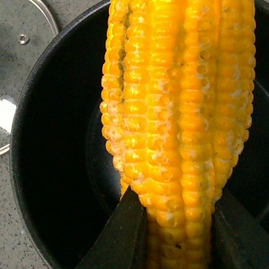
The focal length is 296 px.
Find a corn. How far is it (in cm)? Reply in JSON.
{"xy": [178, 78], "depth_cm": 7.9}
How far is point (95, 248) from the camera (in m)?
0.065
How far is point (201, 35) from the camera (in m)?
0.079
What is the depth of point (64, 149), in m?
0.205
